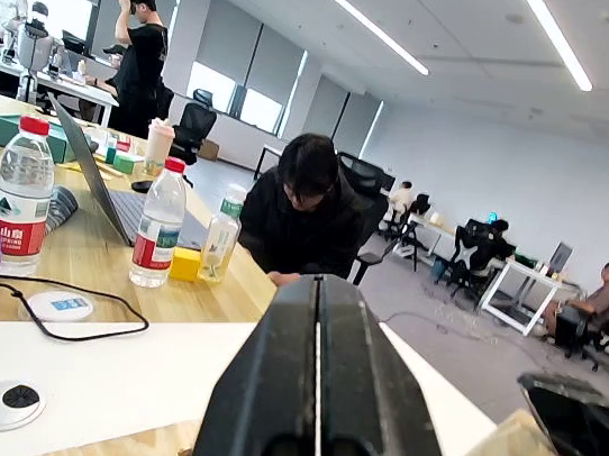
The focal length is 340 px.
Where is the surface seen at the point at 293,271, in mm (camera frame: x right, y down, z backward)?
(-34, 143, -1102)

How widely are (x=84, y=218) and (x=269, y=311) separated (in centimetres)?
68.8

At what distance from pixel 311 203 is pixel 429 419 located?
956 millimetres

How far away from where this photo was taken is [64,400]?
11.65 inches

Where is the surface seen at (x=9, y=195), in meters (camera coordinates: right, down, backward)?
(-0.341, -0.036, -0.407)

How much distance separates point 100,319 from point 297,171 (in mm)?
654

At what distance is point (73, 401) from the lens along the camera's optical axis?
29.9 centimetres

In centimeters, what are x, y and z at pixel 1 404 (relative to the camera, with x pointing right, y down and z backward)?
(-24.7, 14.4, -27.1)

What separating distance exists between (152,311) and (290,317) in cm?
45.4

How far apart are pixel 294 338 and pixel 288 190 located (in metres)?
0.943

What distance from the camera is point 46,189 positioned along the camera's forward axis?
429mm

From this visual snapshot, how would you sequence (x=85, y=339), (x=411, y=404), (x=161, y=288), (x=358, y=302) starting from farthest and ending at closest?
(x=161, y=288) > (x=85, y=339) > (x=358, y=302) > (x=411, y=404)

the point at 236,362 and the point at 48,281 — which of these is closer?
the point at 236,362

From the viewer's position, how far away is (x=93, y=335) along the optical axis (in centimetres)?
38.3

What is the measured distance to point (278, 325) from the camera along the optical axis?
0.069m

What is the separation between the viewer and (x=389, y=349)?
64mm

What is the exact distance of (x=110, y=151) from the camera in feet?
3.227

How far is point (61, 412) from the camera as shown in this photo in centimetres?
28.5

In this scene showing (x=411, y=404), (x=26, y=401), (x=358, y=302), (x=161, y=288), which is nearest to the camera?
(x=411, y=404)

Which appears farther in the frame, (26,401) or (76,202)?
(76,202)

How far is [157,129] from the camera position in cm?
105.4

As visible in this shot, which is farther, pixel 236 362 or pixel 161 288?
pixel 161 288
